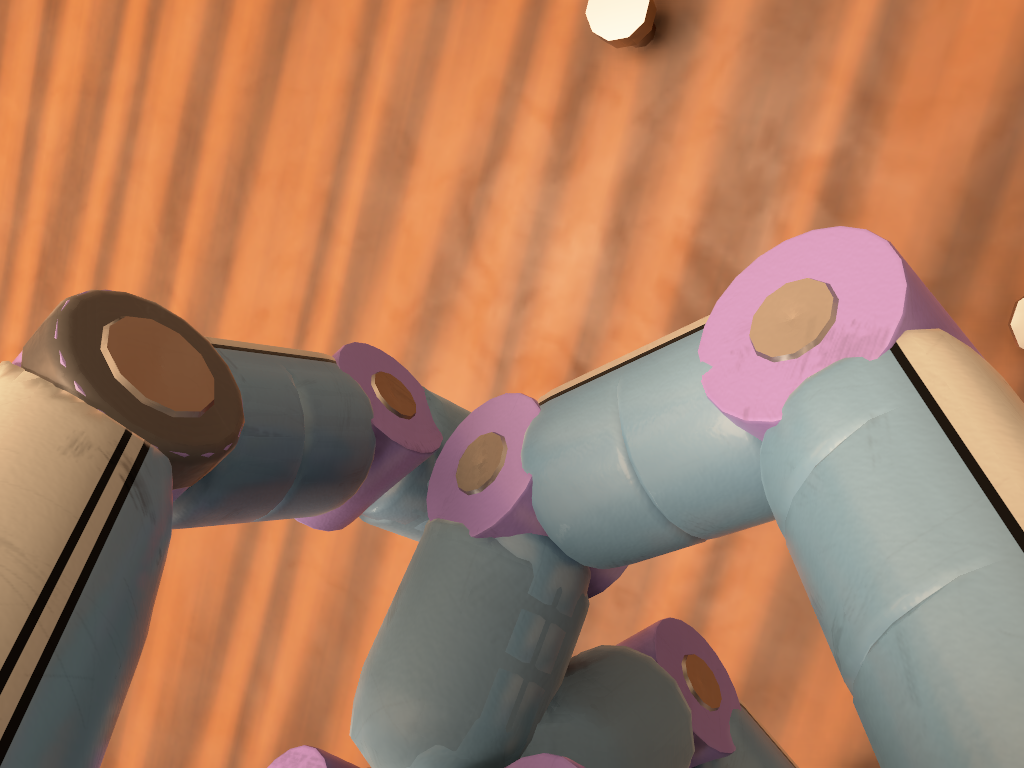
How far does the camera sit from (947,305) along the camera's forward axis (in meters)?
0.358

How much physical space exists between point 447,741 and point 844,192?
1.066 feet

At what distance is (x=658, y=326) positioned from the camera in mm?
403

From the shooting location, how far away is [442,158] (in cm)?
43.9

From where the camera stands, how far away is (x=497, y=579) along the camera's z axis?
4.07 inches

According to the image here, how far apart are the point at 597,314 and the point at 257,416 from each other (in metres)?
0.318

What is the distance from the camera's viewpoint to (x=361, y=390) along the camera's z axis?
12.4cm

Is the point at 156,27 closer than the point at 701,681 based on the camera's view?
No

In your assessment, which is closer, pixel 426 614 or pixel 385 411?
pixel 426 614

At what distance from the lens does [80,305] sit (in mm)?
92

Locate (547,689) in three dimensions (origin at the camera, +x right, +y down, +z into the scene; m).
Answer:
(0.004, 0.034, 0.105)

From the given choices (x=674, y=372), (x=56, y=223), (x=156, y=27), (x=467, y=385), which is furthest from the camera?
(x=56, y=223)

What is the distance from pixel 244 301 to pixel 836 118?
0.299 m

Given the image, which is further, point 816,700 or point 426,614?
point 816,700

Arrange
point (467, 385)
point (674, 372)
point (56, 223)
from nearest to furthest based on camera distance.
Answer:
1. point (674, 372)
2. point (467, 385)
3. point (56, 223)

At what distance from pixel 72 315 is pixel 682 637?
0.090m

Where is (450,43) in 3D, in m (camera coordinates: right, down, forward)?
(-0.028, -0.157, 0.434)

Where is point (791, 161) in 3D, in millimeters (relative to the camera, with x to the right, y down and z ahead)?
(112, -89, 377)

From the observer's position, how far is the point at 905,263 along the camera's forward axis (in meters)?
0.081

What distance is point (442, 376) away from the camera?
446 mm

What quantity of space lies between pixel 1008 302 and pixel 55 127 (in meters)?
0.495

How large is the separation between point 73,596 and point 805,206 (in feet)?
1.155

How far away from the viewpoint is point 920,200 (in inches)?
14.15
